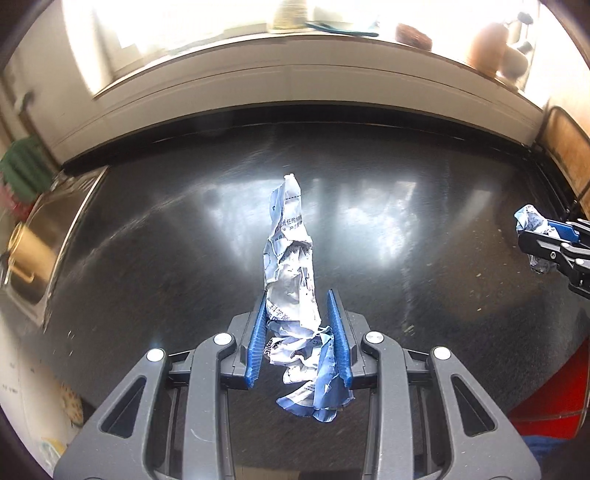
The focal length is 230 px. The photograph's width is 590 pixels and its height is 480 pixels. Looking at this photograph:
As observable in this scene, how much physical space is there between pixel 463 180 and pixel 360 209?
8.69 inches

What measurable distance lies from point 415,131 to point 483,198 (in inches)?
7.57

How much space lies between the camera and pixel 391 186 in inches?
11.55

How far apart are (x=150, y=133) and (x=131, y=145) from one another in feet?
0.23

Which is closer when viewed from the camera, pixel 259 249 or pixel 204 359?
pixel 204 359

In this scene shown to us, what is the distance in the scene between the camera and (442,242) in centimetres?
24.3

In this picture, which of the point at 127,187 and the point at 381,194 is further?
the point at 127,187

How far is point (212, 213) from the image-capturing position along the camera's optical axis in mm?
279

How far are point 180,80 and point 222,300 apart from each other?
39.4cm

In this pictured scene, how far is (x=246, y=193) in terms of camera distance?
29.5cm

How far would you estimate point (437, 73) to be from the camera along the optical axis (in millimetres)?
273

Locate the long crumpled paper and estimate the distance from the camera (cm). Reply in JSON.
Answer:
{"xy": [291, 265], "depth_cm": 10.3}

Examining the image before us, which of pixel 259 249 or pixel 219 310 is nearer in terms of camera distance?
pixel 219 310

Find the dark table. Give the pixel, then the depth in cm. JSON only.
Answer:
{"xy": [148, 239], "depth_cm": 26.4}

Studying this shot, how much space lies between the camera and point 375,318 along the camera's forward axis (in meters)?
0.20

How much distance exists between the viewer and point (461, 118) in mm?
343

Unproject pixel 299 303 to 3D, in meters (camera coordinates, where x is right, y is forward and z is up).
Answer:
(0.002, 0.100, -0.029)

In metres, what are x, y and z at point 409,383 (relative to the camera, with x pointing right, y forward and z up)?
(0.042, 0.063, -0.052)

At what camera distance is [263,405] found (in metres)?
0.16
